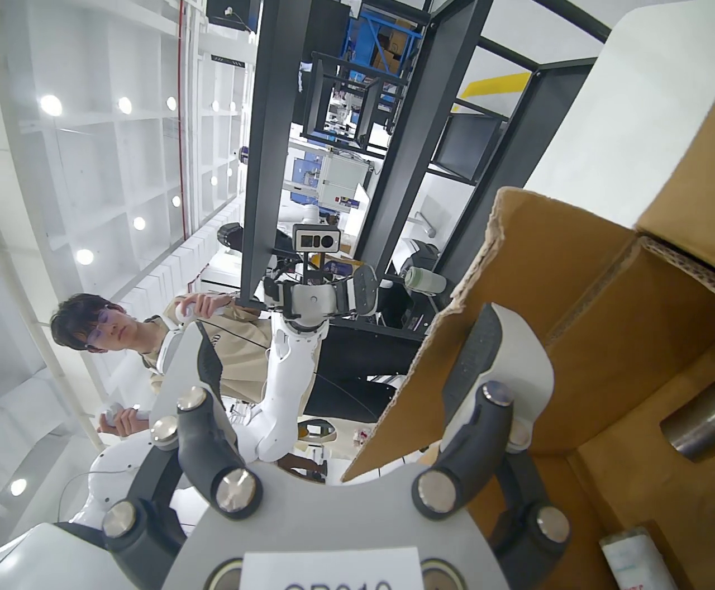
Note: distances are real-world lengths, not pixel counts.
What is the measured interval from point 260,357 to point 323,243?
65.3cm

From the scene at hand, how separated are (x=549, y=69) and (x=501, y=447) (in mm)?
1017

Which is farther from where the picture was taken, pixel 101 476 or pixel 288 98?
pixel 288 98

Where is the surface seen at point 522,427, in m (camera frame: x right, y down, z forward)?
(0.049, 0.036, 0.073)

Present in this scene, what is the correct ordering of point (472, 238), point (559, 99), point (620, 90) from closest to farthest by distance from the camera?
point (620, 90), point (559, 99), point (472, 238)

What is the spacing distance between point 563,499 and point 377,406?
781mm

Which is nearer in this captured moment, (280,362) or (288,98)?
(280,362)

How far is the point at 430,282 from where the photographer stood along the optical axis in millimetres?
989

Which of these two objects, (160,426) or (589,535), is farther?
(589,535)

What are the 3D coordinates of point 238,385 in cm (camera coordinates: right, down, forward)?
(-36.3, 29.4, 89.8)

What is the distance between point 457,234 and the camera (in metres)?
0.974

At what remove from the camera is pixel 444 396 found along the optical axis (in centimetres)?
9.0

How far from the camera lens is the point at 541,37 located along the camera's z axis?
1123 millimetres

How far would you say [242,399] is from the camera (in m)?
0.917

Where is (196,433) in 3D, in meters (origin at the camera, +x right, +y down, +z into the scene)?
(-0.038, 0.034, 0.067)

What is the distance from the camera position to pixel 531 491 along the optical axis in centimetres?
6.8

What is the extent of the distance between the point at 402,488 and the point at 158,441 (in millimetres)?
65

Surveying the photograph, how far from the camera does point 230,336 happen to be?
922mm

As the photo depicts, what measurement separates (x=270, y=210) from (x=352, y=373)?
2.055 feet

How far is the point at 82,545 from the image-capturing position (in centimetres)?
31.3

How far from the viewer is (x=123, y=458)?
42.4 cm

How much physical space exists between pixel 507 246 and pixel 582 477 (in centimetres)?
30.5

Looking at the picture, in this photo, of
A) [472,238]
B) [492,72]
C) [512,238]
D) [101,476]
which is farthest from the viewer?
[492,72]
